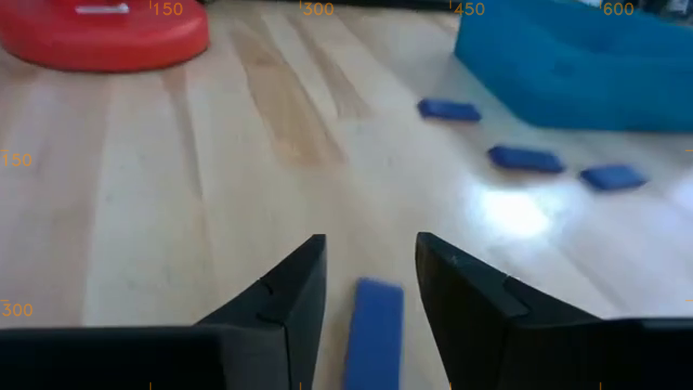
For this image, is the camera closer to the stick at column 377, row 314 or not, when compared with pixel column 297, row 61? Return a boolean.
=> True
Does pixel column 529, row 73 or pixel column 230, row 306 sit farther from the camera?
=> Pixel column 529, row 73
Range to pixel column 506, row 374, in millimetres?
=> 62 mm
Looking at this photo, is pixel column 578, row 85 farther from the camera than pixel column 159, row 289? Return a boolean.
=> True
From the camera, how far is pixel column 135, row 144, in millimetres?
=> 199 mm
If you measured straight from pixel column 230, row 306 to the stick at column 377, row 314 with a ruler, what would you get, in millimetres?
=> 89 mm
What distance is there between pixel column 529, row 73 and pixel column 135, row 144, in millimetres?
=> 294 mm
